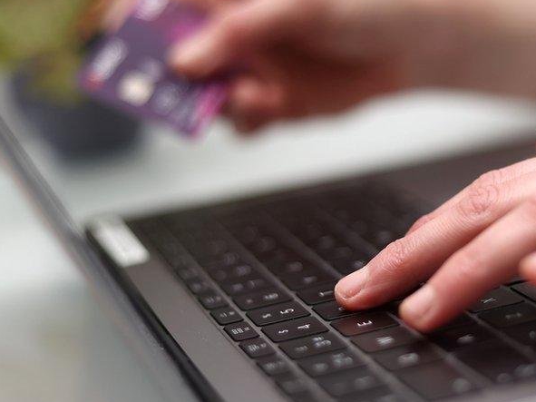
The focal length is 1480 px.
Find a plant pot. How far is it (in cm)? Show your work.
Position in the image: (73, 122)
Edge pixels: (11, 94), (133, 147)
Size in pixels = √((133 − 11)² + (147 − 94)²) = 133 px
Real size ≈ 8.2 cm
Distance from the camera = focal length × real size / size in pixels = 1480 × 8.2 / 133 = 91.2 cm
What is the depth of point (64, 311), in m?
0.71
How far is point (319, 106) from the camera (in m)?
0.91
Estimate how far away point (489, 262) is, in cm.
55.0
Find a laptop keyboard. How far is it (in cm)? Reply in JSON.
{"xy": [374, 345], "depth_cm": 55.3}
